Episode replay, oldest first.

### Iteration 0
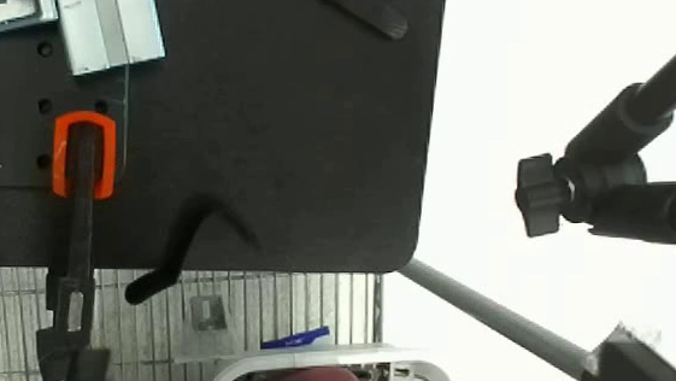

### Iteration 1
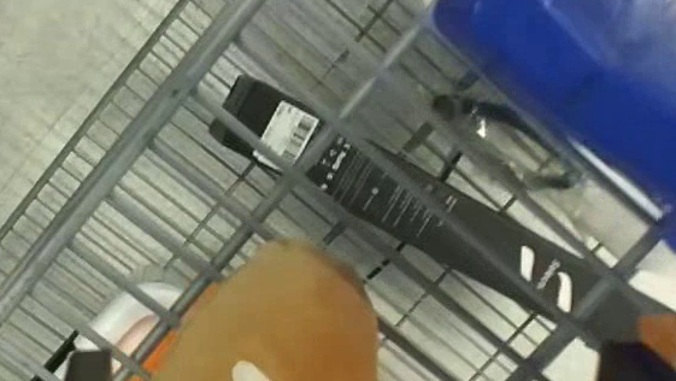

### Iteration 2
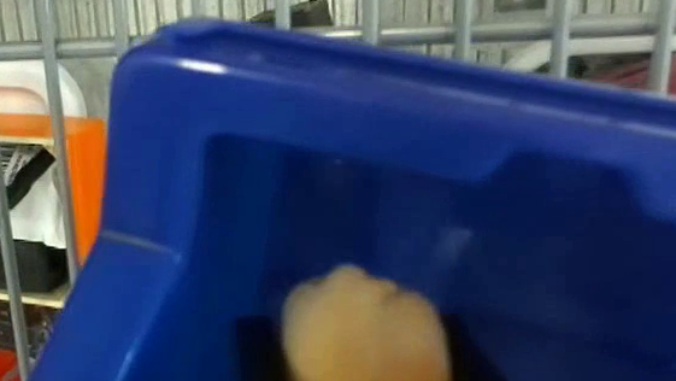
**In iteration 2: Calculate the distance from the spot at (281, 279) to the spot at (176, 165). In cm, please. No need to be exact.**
3

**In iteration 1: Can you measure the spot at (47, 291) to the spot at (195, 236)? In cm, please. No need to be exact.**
17

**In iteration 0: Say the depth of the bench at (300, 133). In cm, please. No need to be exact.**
41

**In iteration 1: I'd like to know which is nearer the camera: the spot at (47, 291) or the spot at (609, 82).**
spot at (609, 82)

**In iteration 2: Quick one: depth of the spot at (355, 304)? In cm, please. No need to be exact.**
15

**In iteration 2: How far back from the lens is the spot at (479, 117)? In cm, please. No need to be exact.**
16

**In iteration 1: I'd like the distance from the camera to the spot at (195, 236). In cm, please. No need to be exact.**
92

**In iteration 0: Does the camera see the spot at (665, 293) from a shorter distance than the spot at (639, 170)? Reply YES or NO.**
NO.

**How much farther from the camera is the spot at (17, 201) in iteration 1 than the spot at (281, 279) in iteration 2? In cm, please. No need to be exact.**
70

